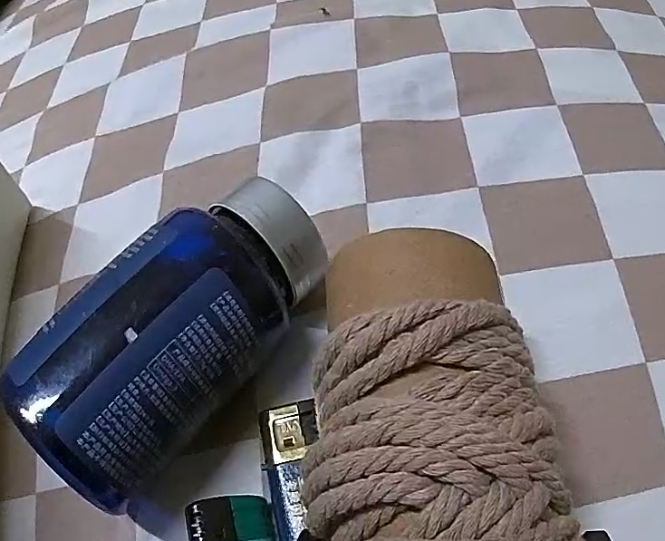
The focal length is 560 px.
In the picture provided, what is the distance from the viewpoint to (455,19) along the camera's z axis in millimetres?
312

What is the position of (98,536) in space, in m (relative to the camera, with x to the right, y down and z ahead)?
(-0.093, 0.091, 0.180)

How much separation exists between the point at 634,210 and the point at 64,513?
27.0cm

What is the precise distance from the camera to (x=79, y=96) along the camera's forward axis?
330 mm

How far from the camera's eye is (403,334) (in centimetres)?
10.7

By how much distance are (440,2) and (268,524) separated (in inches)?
12.35

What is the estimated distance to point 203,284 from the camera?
0.157 m

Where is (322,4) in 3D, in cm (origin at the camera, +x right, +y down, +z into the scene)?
(-1.5, -17.5, 33.8)

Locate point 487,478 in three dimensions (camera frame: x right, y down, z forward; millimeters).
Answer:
(26, 35, 87)

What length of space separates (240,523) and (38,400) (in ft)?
0.214

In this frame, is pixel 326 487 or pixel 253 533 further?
pixel 253 533

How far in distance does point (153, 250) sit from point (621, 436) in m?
0.167

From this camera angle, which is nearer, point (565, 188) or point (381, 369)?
point (381, 369)

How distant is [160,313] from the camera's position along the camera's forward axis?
0.497 feet

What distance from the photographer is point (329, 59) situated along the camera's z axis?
305 millimetres

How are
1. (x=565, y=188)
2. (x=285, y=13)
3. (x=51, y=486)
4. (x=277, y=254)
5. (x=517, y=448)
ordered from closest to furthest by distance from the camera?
(x=517, y=448), (x=277, y=254), (x=51, y=486), (x=565, y=188), (x=285, y=13)

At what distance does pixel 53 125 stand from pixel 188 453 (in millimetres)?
243

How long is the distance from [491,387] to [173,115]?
25.8 centimetres

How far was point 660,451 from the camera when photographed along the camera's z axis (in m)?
0.164

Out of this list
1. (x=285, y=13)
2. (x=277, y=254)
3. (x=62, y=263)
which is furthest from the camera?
(x=285, y=13)

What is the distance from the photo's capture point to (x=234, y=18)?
34.4cm

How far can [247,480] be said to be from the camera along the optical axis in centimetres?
18.0

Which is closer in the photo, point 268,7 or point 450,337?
point 450,337
